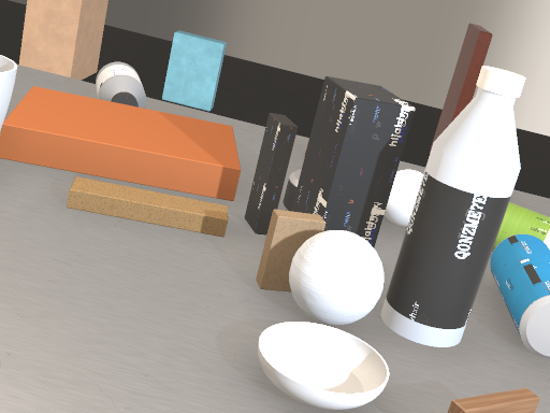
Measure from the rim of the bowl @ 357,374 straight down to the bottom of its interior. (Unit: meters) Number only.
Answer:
0.017
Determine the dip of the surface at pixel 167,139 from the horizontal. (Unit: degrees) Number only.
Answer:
0
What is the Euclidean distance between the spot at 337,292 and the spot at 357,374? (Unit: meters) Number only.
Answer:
0.058
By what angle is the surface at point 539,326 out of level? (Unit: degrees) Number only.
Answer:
90
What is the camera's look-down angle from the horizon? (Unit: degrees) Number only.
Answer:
19
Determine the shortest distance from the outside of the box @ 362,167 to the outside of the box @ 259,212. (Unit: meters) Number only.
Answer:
0.021
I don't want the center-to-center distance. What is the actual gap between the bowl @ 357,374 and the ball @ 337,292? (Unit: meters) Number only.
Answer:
0.021
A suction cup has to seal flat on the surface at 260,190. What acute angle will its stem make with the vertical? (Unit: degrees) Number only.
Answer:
89
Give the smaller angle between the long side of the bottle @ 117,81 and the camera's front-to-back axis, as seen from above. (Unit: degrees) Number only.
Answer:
19
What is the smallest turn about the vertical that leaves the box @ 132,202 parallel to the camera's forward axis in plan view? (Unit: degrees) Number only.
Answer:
81
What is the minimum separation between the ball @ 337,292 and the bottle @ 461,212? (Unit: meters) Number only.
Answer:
0.015
